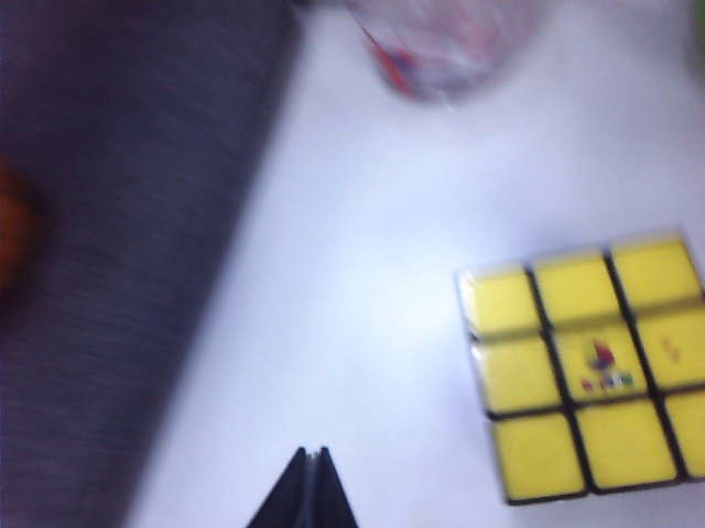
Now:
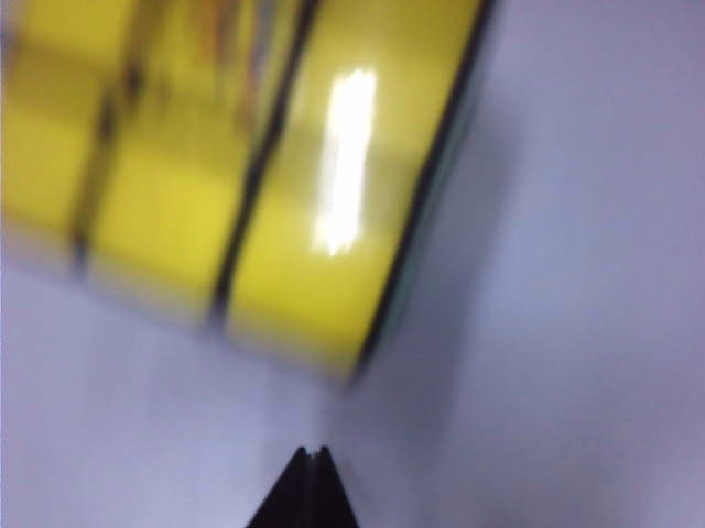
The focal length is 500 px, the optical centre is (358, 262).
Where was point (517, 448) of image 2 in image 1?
out of view
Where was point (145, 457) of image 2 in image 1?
out of view
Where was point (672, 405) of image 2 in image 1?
out of view
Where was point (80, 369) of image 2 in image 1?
[419, 463]
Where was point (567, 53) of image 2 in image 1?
out of view
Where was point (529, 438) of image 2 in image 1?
out of view
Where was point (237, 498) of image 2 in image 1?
out of view
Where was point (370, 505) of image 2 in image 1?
out of view
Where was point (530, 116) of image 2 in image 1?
out of view
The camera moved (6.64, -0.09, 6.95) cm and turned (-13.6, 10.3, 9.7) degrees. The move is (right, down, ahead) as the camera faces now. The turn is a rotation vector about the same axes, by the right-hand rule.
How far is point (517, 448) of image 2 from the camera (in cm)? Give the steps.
Same point in image 1: out of view, so can't triangulate
Estimated depth ~ 11.2 cm
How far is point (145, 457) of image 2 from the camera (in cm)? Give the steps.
Same point in image 1: out of view, so can't triangulate
Estimated depth ~ 12.3 cm
